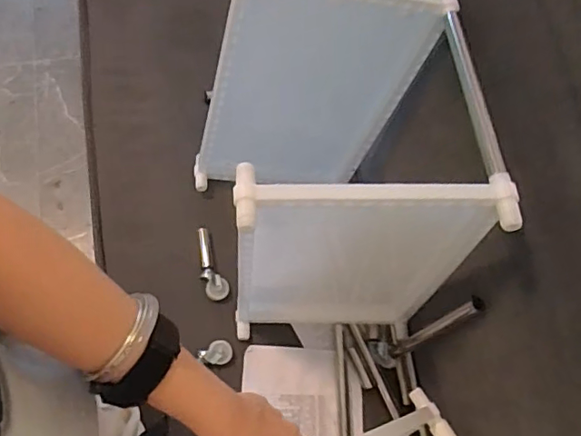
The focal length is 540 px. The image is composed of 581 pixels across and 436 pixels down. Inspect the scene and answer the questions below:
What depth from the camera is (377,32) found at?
771 mm

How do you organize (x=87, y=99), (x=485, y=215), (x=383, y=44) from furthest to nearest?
(x=87, y=99) → (x=383, y=44) → (x=485, y=215)

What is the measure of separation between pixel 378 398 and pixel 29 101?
3.738 feet

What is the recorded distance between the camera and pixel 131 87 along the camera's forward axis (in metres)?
1.085

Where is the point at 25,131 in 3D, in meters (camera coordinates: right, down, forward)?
(-0.690, -0.226, 1.376)

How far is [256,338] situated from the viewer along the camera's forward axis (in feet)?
3.067

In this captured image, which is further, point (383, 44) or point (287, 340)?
point (287, 340)

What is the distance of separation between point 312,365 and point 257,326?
4.63 inches

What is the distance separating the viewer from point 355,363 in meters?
0.956

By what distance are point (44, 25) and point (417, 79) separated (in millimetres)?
1210

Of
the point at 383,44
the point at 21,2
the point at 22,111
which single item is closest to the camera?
the point at 383,44

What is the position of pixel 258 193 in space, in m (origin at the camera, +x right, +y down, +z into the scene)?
(-0.034, -0.026, 0.562)

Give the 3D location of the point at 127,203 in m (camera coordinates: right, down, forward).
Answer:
(-0.303, -0.026, 0.992)

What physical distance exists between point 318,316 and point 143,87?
1.894ft

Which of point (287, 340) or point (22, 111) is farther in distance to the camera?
point (22, 111)

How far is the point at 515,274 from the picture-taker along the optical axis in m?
0.705

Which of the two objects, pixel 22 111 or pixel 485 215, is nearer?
pixel 485 215

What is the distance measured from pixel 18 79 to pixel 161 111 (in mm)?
596

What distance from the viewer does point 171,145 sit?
1047 millimetres

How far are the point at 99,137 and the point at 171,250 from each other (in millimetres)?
265

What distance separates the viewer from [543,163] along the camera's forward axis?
0.677 metres

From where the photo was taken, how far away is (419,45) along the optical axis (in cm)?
79.7

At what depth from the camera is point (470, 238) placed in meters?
0.663
